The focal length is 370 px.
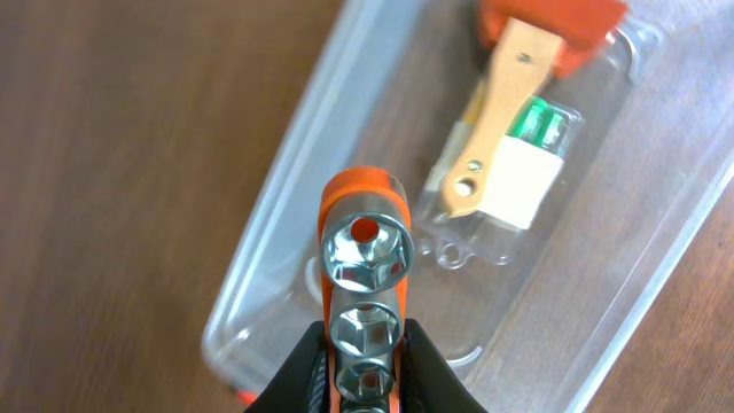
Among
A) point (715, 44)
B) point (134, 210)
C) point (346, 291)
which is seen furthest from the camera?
point (134, 210)

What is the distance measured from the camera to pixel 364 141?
0.287 meters

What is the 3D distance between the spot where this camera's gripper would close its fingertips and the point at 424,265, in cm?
19.7

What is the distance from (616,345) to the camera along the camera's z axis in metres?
0.269

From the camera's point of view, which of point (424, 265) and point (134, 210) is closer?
point (424, 265)

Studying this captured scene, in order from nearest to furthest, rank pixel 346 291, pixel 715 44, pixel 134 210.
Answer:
pixel 346 291 → pixel 715 44 → pixel 134 210

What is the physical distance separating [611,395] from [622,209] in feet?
0.452

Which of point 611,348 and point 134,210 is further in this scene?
point 134,210

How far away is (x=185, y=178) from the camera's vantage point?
0.313 metres

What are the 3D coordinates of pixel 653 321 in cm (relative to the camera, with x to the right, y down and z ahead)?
(20.5, 8.2, 26.5)

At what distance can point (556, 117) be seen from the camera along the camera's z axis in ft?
0.794

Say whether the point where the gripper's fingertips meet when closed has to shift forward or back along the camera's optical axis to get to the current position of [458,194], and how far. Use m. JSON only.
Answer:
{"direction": "forward", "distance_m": 0.119}

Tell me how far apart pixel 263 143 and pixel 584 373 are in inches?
11.90

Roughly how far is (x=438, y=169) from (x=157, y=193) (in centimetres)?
23.7

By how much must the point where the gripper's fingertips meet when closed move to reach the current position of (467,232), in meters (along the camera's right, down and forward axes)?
(0.076, -0.015, 0.185)

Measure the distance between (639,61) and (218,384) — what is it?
1.352ft

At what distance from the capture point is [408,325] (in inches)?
3.40

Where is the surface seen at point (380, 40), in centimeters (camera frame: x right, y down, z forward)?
(0.9, -12.6, 28.0)

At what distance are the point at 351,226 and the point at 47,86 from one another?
0.397 meters

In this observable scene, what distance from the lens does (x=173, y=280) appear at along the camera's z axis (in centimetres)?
32.0

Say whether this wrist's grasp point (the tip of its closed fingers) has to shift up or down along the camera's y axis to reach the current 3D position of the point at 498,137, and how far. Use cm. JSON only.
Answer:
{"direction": "up", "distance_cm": 7.5}

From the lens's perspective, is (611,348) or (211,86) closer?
(611,348)

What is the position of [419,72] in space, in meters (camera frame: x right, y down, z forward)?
(0.038, -0.100, 0.278)

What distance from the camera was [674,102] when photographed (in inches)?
9.98

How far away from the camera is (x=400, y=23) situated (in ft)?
0.909

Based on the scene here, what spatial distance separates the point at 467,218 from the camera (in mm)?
280

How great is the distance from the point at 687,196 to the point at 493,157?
155 millimetres
